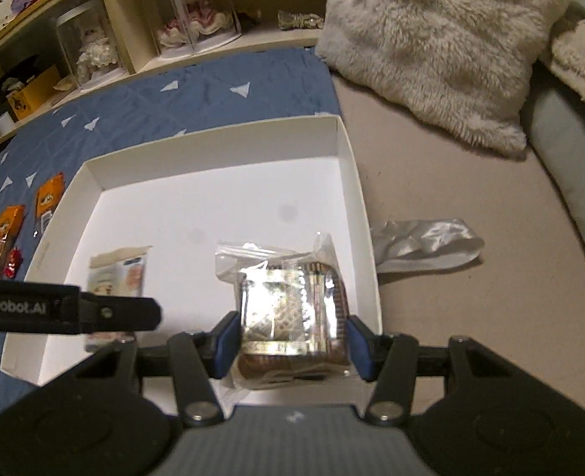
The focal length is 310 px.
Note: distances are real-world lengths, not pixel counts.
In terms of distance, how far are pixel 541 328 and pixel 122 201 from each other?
474mm

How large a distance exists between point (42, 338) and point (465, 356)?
0.356 m

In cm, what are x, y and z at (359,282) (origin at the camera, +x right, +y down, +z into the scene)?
(4.9, 3.2, 22.5)

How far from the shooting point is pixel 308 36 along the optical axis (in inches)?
20.72

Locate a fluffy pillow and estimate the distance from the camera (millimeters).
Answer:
[434,43], 292 millimeters

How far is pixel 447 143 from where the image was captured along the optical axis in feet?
1.160

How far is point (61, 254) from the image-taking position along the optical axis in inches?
11.20

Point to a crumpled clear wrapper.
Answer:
[425, 245]

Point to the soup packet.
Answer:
[119,270]

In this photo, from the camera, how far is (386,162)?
0.343 metres

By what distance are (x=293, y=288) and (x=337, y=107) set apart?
1.024ft

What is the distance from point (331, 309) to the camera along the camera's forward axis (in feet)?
0.437

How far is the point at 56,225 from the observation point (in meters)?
0.281

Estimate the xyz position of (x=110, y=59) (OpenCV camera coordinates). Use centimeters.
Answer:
(-42.3, -42.1, 54.9)

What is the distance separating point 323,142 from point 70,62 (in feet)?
2.279

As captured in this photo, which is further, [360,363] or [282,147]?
[282,147]

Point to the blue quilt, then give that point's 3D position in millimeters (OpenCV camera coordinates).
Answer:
(148,98), at (-257, -251, 476)

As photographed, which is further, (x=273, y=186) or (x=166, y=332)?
(x=273, y=186)

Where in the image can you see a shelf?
(121,20)

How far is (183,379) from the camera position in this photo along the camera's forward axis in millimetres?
66

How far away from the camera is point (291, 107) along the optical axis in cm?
39.3

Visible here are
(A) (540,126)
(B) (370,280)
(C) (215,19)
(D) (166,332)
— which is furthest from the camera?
(C) (215,19)
